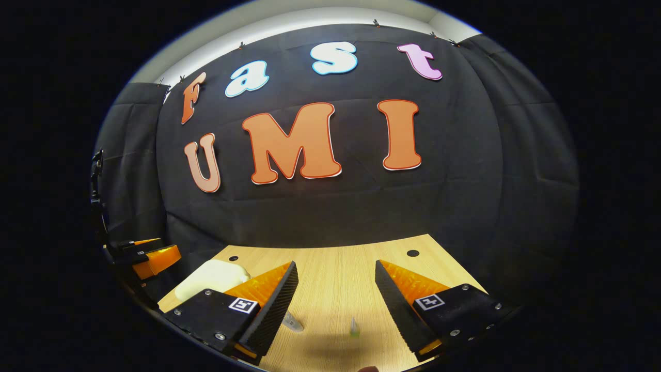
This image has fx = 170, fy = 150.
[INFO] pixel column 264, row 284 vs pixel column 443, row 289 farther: pixel column 264, row 284
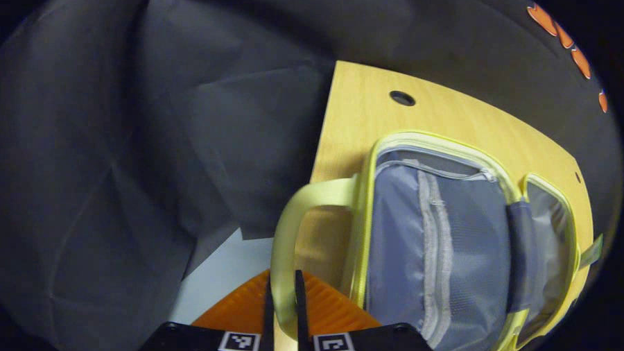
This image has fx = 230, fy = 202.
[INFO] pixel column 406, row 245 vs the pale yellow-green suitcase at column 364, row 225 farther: pixel column 406, row 245
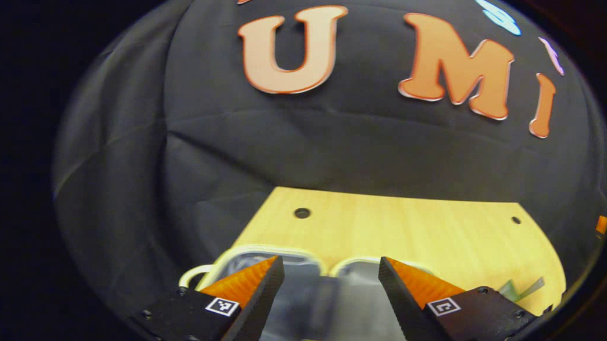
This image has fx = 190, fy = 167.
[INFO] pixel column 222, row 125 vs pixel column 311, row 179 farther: pixel column 311, row 179
